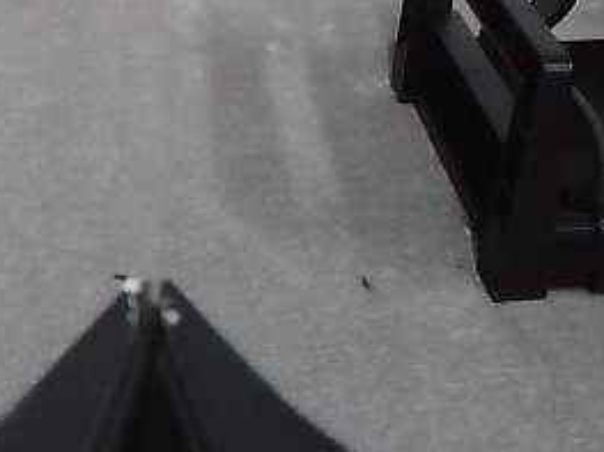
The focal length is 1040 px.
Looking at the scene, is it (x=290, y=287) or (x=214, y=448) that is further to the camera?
(x=290, y=287)

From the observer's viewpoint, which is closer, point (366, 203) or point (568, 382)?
point (568, 382)

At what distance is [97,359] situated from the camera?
0.108m

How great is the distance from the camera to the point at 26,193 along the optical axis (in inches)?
12.95

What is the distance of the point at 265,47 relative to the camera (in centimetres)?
41.2

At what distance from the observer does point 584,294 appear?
0.314 m

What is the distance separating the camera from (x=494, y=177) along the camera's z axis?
0.305 m

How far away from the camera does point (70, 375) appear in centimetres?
10.4

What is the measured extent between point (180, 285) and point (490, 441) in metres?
0.092

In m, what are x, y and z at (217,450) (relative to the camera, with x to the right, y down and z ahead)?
(-0.007, 0.019, 0.091)

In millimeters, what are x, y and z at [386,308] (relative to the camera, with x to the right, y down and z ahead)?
(23, 23, 303)

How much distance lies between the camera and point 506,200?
29.8cm

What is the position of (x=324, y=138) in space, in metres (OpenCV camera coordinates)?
(0.008, -0.030, 0.367)

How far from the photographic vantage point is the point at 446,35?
34.9cm

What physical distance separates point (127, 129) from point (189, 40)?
6.9 cm

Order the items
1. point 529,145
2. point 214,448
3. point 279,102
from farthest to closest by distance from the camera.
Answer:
point 279,102 > point 529,145 > point 214,448

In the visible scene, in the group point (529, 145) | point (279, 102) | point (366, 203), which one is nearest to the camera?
point (529, 145)

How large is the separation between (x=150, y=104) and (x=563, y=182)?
14.7cm

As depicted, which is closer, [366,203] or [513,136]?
[513,136]

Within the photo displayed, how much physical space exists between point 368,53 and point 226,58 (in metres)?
0.056

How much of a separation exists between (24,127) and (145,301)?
0.251 meters

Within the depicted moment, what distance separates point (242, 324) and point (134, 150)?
8.8 centimetres

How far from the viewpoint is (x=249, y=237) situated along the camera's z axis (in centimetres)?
32.1
